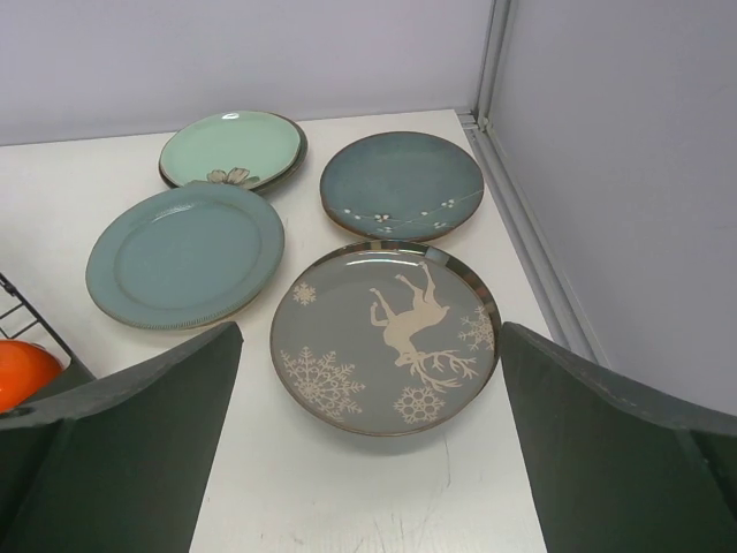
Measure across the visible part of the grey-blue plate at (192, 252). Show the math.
True span: about 22.0 cm
Edges: (87, 288), (282, 228)
Apparent span = sqrt((282 - 87)^2 + (288 - 228)^2) = 204 px
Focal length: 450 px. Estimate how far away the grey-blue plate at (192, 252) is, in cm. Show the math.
Distance from the camera = focal length * true span / apparent span = 450 * 22.0 / 204 = 48.5 cm
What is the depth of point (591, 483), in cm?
8.9
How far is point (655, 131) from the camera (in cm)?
40.4
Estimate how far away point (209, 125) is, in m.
0.696
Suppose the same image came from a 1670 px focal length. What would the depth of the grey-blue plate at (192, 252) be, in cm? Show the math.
Distance from the camera = focal length * true span / apparent span = 1670 * 22.0 / 204 = 180.1 cm
